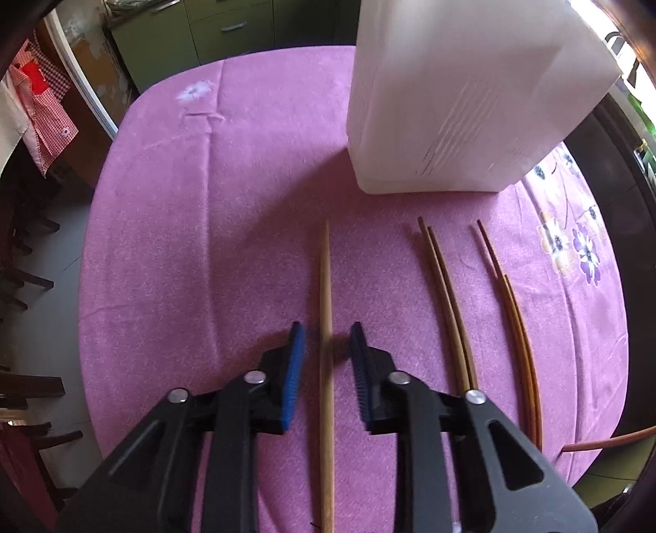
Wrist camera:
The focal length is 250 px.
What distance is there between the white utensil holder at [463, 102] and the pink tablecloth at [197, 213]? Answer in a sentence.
The white utensil holder at [463, 102] and the pink tablecloth at [197, 213] sit about 16.2 centimeters from each other.
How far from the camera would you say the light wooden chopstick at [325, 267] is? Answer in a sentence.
The light wooden chopstick at [325, 267] is at a depth of 14.0 centimeters.
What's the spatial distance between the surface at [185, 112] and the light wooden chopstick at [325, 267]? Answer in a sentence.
In the real scene, the surface at [185, 112] and the light wooden chopstick at [325, 267] are separated by 20.2 centimeters, point to point.
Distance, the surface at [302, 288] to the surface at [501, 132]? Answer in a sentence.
The segment joining the surface at [302, 288] and the surface at [501, 132] has a length of 14.0 centimeters.
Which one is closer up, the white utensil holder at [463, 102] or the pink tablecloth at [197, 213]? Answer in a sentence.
Of the two, the white utensil holder at [463, 102] and the pink tablecloth at [197, 213], the one nearest the camera is the white utensil holder.
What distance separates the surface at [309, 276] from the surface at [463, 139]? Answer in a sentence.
From the surface at [309, 276] to the surface at [463, 139] it is 11.2 centimeters.
